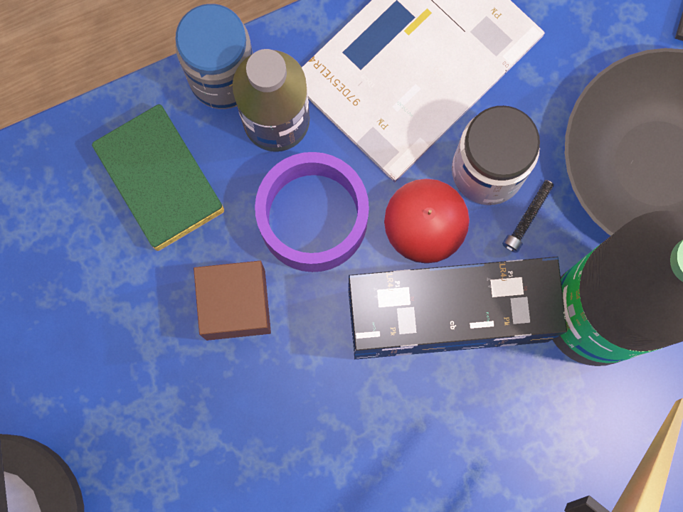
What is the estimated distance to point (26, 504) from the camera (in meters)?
0.951

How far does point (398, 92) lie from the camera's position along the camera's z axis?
1065 millimetres

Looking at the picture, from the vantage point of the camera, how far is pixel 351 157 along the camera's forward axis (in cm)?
106.6

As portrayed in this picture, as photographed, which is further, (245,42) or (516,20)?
(516,20)

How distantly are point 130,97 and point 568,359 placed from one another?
440 mm

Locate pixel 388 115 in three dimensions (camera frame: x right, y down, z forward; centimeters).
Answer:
(4.0, -12.1, 106.1)

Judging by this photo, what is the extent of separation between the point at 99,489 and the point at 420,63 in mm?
453

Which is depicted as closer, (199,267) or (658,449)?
(658,449)

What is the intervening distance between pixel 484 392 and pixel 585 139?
0.762 ft

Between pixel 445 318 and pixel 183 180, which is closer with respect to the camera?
pixel 445 318

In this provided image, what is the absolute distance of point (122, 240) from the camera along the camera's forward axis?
3.460ft

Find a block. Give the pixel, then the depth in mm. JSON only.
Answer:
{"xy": [232, 300], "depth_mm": 991}

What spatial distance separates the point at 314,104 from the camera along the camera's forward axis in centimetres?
107.3

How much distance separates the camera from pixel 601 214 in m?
1.030

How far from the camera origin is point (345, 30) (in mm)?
1073

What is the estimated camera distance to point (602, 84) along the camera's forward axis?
103.7cm

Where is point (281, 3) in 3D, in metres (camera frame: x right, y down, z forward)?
(-0.098, -0.411, 2.004)

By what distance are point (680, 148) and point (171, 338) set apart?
46.6cm
